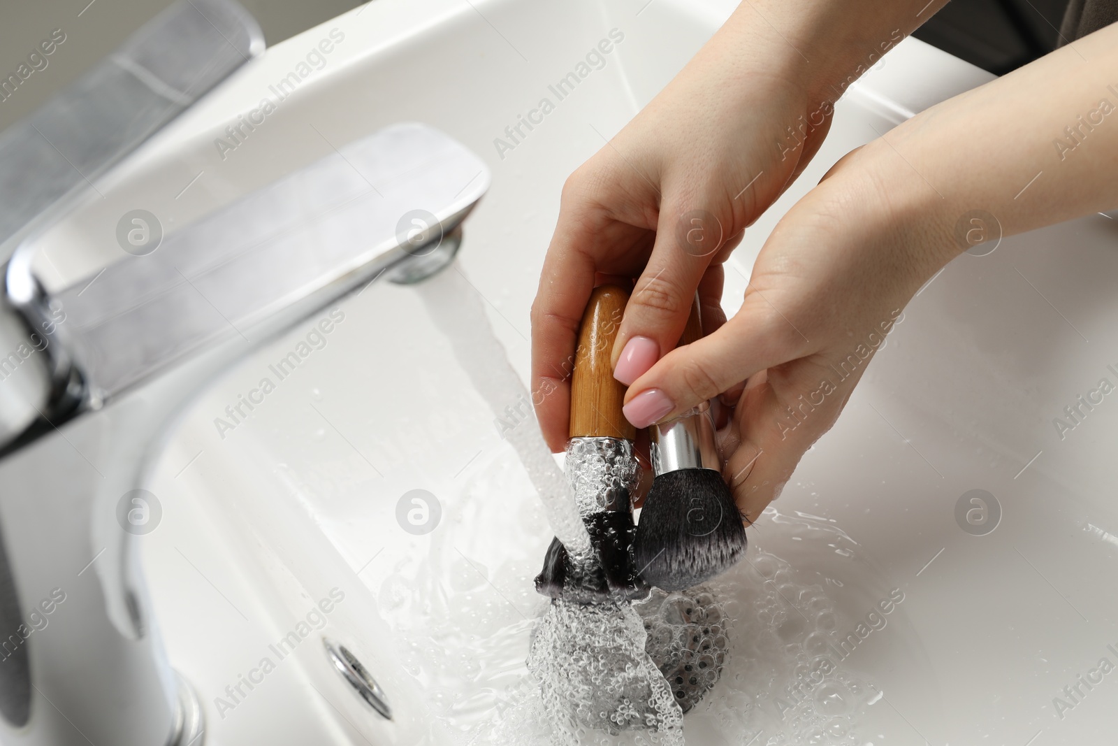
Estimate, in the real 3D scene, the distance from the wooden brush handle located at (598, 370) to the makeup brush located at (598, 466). 3 centimeters.
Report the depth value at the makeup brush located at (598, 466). 34 centimeters.
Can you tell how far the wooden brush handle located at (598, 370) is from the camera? 35 centimeters.
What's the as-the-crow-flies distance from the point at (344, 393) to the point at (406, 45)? 14 centimeters.
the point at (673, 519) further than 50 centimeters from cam No.
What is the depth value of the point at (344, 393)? 42 centimeters.
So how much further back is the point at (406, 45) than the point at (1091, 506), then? 9 centimeters.
